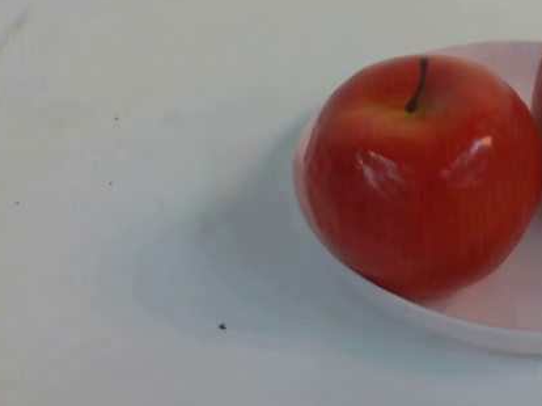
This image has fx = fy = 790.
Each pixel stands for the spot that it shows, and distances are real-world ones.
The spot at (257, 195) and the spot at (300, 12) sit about 16.6 cm from each other.
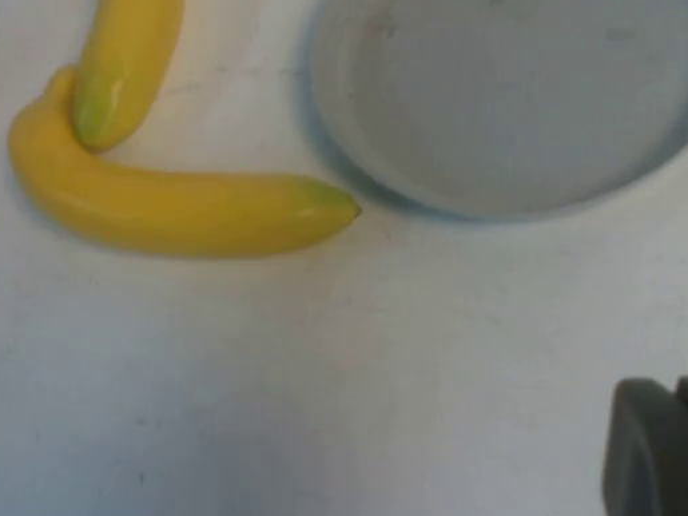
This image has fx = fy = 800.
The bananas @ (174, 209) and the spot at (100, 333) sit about 6.6 cm from each other.
